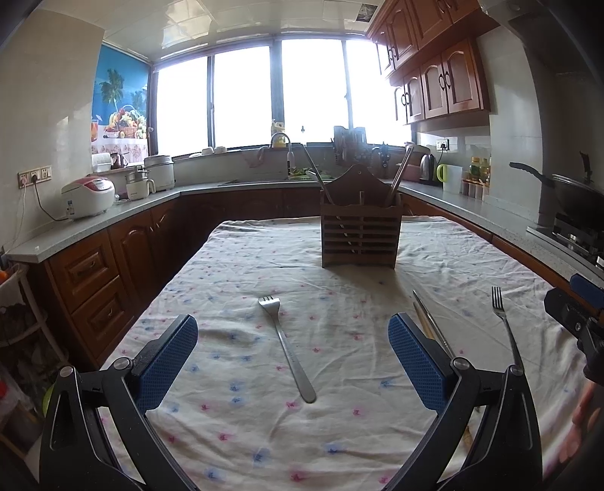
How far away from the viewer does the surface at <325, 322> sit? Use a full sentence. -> Along the camera's viewing axis, the surface at <325, 322> is 11.0 in out.
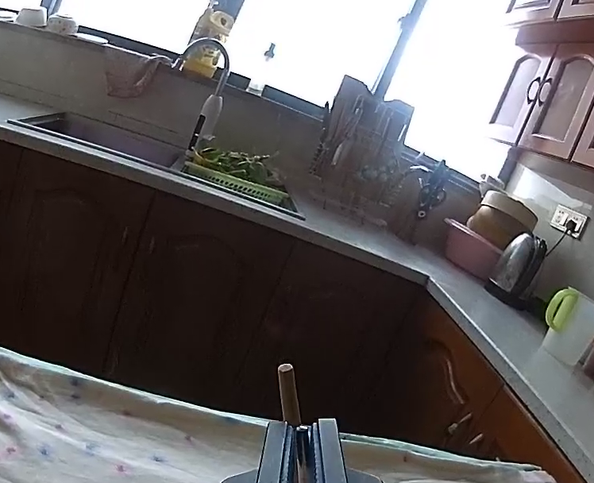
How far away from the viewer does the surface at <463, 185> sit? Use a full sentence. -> Along the camera's viewing axis, the surface at <463, 185> is 76.1 in out.
